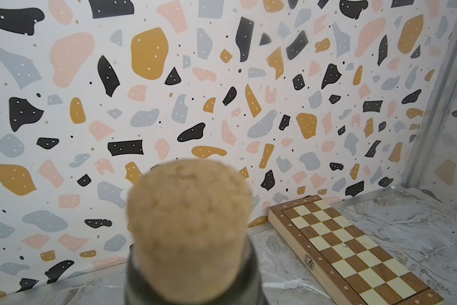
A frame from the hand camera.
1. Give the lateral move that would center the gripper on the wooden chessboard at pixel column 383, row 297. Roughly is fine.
25 cm right
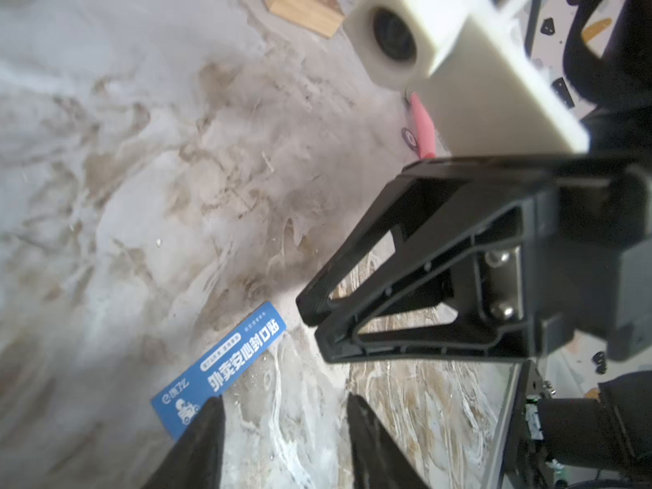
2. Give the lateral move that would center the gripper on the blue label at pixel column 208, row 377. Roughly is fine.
4 cm left
